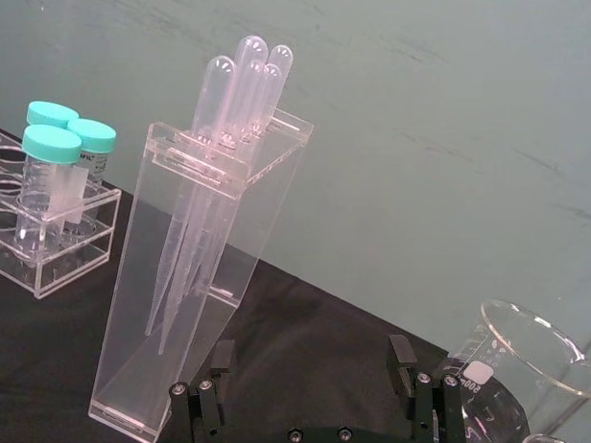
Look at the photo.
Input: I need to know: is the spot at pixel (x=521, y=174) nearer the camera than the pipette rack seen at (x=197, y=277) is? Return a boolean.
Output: false
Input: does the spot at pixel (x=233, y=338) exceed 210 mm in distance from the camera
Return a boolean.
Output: true
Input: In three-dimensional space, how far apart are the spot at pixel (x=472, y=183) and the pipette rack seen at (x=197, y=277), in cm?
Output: approx. 64.3 cm
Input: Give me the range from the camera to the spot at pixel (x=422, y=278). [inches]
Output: approx. 31.4 in
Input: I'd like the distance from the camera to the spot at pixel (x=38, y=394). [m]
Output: approx. 0.227 m
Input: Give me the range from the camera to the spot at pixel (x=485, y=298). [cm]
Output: approx. 77.5 cm
